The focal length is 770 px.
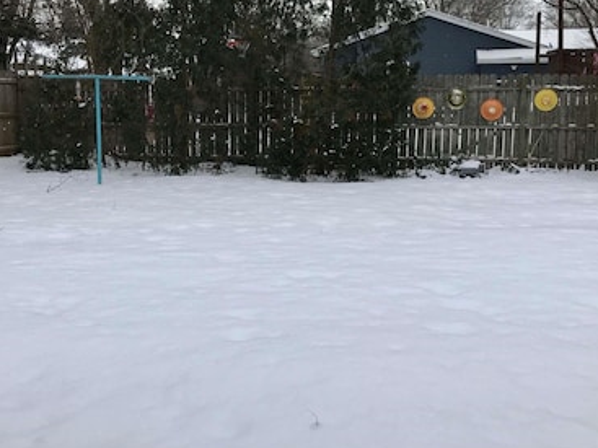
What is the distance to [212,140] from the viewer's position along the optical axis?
12.4m

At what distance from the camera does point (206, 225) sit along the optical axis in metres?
7.11

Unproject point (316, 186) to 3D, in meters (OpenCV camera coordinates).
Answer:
(0.24, -0.53, 10.85)

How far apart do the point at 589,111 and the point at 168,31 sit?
689cm

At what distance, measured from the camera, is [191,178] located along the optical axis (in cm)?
1152

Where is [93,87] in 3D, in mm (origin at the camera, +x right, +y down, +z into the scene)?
(-3403, -2272, 12534)

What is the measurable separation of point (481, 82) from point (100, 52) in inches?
248

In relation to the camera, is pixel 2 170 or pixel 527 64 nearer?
pixel 2 170

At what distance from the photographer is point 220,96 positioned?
39.8 feet

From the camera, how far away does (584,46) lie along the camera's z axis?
80.5 ft

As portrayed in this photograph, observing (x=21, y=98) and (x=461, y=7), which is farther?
(x=461, y=7)

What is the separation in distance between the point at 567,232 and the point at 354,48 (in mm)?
5592

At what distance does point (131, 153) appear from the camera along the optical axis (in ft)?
41.5

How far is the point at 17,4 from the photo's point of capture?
15.6m

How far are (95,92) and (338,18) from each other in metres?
3.81

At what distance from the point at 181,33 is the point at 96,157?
7.65ft

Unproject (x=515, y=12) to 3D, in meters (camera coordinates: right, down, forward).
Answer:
(12.45, -12.26, 45.69)

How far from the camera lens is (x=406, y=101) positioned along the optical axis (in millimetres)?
11753

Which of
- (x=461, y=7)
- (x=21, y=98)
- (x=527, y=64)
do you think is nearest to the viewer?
(x=21, y=98)

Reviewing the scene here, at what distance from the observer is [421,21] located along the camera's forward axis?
12.1 m

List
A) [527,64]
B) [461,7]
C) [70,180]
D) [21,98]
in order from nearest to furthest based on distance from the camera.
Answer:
[70,180] → [21,98] → [527,64] → [461,7]

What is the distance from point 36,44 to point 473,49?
13340mm
